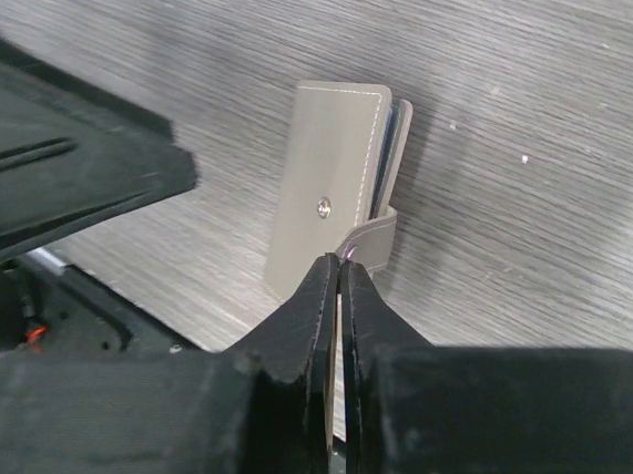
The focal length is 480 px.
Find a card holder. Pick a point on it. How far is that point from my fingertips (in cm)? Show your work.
Where the fingertips would meet: at (337, 273), depth ~ 14.9 cm
Card holder: at (335, 184), depth ~ 19.9 cm
Forward = object depth - fingertip depth = 19.9 - 14.9 = 5.0 cm
Right of the fingertips ~ -0.2 cm
Down from the fingertips ~ -3.1 cm
Straight-line distance = sqrt(forward**2 + right**2 + down**2) = sqrt(5.0**2 + (-0.2)**2 + (-3.1)**2) = 5.9 cm
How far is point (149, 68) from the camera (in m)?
0.279
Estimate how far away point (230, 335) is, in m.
0.279
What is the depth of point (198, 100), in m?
0.268
